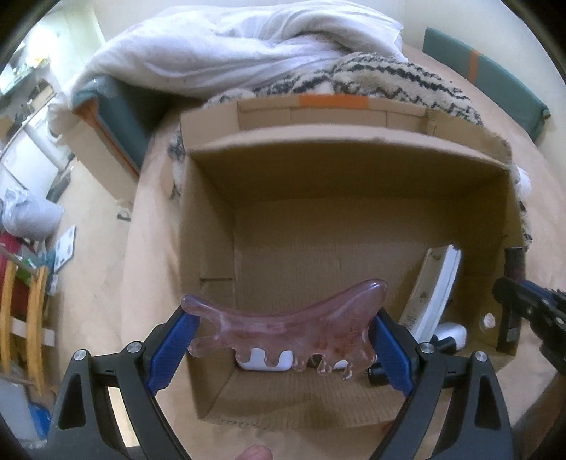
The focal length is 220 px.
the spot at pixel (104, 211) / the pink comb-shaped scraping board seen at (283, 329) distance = 1387 millimeters
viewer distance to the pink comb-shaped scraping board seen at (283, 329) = 94 millimeters
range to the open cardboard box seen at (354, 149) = 129 millimeters
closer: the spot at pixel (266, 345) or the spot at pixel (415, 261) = the spot at pixel (266, 345)
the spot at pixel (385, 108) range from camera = 249 millimeters
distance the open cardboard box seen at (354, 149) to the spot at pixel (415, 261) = 150 millimeters
